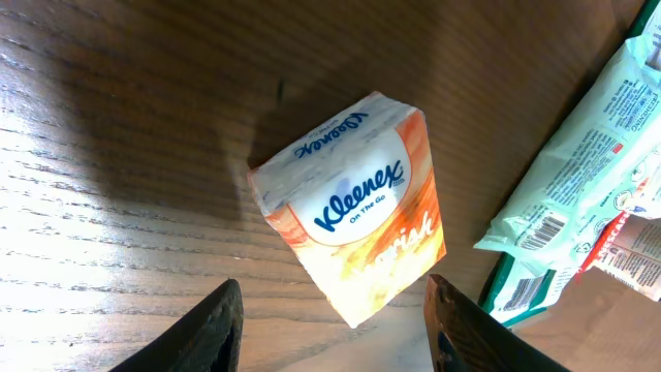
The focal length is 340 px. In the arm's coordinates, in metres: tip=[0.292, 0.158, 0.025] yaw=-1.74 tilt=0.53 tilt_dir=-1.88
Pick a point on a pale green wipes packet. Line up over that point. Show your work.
Pale green wipes packet: pixel (584, 177)
Where the gripper would land: (275, 236)
Error right in the picture ≈ 0.164 m
Error up in the picture ≈ -0.005 m (measured parallel to the ground, though from here the point appears above the landing spot)
Picture right, in the arm's axes = (cos(yaw), sin(yaw)) = (cos(-1.74), sin(-1.74)) = (-0.168, -0.986)
Picture up, in the arm's axes = (-sin(yaw), cos(yaw)) = (0.986, -0.168)
Move = error right * picture right + error up * picture up = 0.164 * (-0.168, -0.986) + (-0.005) * (0.986, -0.168) = (-0.032, -0.161) m
Goal = tip + move = (0.292, 0.158) + (-0.032, -0.161) = (0.260, -0.003) m
Length of the move = sqrt((-0.032)^2 + (-0.161)^2) = 0.164 m
Lined up before the move (within 0.02 m)? 0.164 >= 0.02, so no
